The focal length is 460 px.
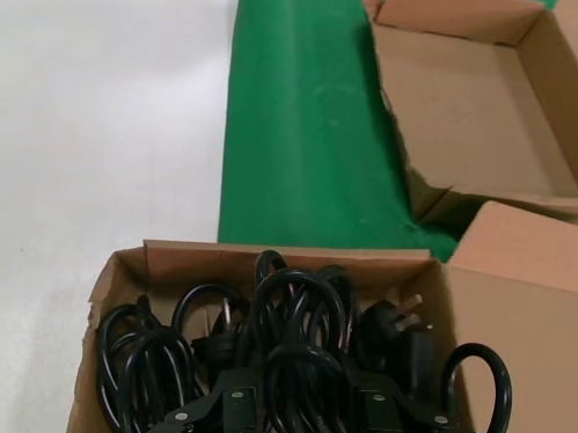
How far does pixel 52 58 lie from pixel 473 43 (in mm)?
429

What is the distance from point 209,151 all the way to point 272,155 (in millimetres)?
54

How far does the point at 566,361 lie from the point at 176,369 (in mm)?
244

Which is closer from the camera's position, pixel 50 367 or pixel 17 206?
pixel 50 367

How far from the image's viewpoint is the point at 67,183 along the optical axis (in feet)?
1.07

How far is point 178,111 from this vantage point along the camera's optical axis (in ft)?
1.24

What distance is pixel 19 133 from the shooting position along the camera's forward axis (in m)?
0.34

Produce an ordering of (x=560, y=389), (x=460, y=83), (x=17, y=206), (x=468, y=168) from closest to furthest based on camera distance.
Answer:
(x=560, y=389)
(x=17, y=206)
(x=468, y=168)
(x=460, y=83)

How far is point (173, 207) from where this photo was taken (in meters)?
0.34

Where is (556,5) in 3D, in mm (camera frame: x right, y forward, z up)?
(283, 479, 224)

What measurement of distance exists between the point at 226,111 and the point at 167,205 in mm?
106

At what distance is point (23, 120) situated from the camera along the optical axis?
0.34 metres

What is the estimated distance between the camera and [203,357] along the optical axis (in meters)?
0.26

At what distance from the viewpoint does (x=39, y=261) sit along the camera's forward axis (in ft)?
0.97

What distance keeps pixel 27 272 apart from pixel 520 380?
1.030ft

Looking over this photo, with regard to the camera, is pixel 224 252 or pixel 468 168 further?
pixel 468 168

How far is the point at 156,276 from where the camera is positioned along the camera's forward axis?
27.9 centimetres

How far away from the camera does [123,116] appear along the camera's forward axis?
0.36 metres

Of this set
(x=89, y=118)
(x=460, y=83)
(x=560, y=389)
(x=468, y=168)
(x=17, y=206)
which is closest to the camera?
(x=560, y=389)

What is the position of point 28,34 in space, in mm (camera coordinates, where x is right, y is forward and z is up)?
(-229, 383, 161)

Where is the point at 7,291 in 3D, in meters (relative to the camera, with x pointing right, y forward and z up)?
(-0.179, 0.281, -0.048)

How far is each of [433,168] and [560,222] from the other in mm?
108

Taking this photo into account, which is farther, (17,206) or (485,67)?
(485,67)
